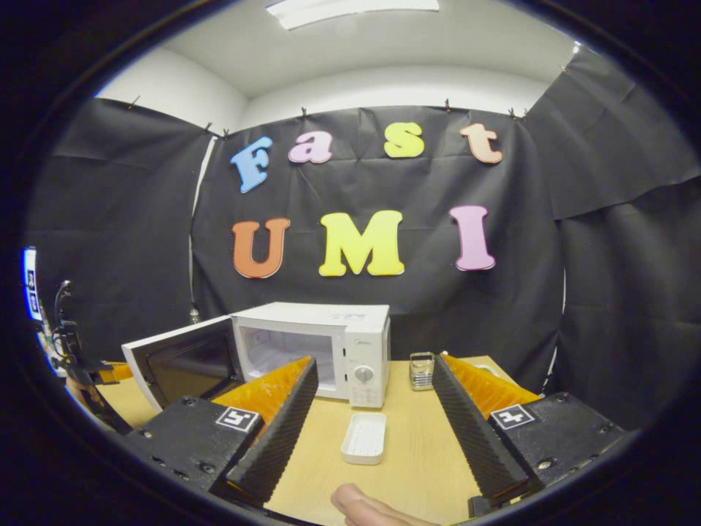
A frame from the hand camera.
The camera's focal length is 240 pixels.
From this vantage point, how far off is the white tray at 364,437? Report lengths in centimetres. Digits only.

33.8

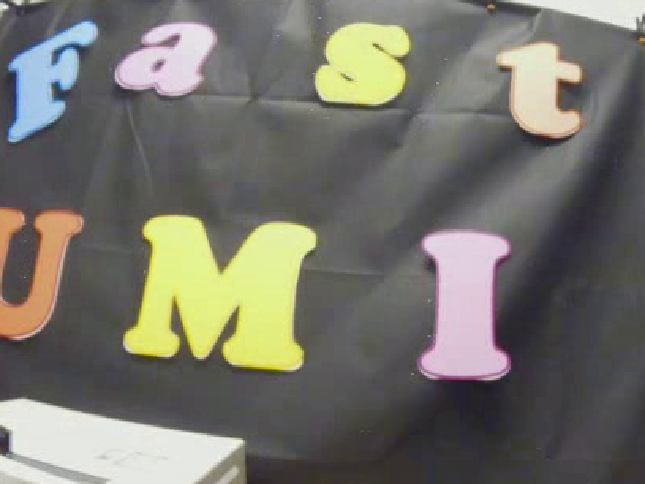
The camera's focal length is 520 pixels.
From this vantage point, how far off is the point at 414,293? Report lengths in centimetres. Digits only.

88.0

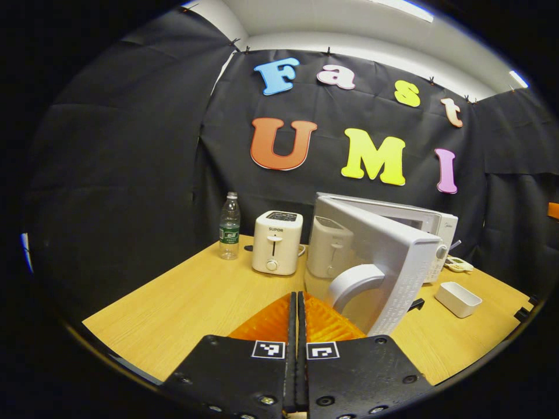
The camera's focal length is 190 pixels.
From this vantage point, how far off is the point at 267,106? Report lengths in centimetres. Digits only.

84.9

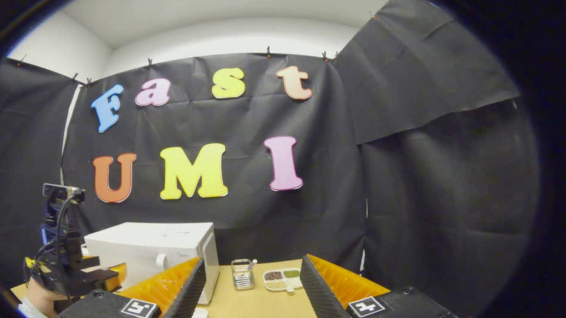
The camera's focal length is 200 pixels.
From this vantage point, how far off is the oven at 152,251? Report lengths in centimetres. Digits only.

38.0

